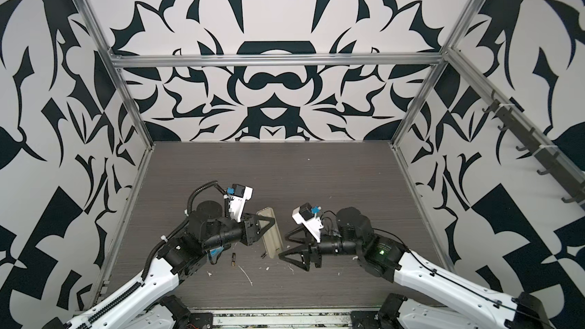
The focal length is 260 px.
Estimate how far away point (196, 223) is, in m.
0.53
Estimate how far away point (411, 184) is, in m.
1.15
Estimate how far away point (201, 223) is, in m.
0.53
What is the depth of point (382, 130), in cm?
122.7
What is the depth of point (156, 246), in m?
0.56
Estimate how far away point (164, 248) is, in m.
0.55
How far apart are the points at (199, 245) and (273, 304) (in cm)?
38.3
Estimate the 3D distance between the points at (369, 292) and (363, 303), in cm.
4.1
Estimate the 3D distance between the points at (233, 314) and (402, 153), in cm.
103.1
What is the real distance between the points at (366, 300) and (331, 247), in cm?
33.1
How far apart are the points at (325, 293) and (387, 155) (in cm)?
72.6
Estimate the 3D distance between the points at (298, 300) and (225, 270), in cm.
25.3
